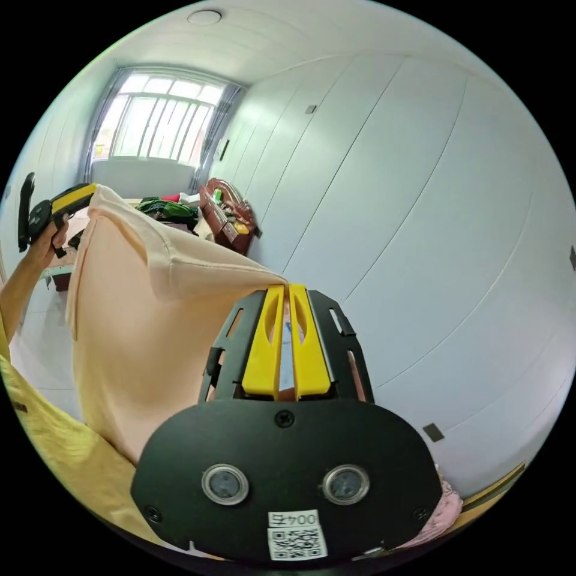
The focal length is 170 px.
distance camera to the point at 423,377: 75 cm
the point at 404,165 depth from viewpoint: 67 cm
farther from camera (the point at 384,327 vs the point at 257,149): the point at 257,149
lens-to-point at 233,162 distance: 201 cm
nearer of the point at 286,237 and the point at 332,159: the point at 332,159
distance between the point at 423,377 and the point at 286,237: 146 cm
